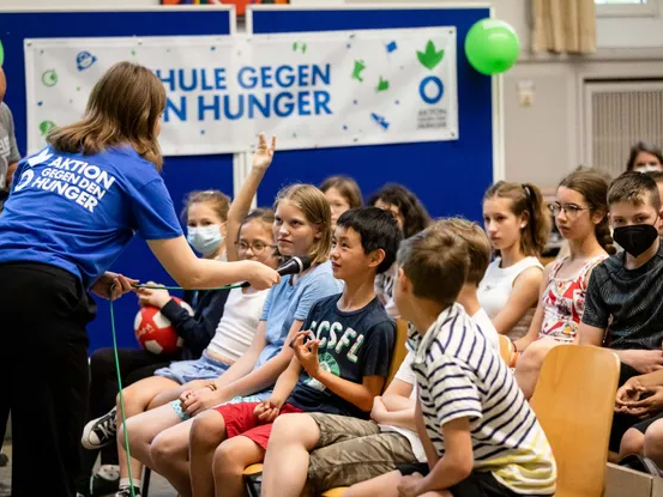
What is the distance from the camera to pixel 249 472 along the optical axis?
5.13 meters

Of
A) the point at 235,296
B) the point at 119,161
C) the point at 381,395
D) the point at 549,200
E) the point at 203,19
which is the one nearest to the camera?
the point at 119,161

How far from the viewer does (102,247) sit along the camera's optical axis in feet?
14.5

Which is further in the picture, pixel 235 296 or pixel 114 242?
pixel 235 296

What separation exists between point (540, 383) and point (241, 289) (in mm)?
2176

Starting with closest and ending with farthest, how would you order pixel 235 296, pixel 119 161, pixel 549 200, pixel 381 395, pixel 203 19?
pixel 119 161
pixel 381 395
pixel 235 296
pixel 203 19
pixel 549 200

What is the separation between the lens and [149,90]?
452 centimetres

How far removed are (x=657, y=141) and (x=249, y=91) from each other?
4872mm

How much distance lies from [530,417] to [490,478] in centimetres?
17

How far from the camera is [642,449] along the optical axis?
488 centimetres

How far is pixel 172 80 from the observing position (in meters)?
9.61

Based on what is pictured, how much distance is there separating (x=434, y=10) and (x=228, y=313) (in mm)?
3660

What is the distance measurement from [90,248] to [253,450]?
110 cm

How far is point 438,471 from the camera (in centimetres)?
389

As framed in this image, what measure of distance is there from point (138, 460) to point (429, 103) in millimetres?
4266

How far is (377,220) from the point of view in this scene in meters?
5.62

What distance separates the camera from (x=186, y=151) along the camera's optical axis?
31.9 ft

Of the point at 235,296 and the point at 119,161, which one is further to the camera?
the point at 235,296

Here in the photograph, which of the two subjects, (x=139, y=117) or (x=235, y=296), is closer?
(x=139, y=117)

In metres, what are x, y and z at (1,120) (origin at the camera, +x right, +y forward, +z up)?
(-1.53, 7.98, 0.59)

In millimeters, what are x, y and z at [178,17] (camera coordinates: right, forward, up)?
(-857, 9621, 1291)

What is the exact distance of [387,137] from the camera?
10.0 metres

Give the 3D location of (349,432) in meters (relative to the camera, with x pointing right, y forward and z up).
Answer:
(0.05, 5.06, -0.54)
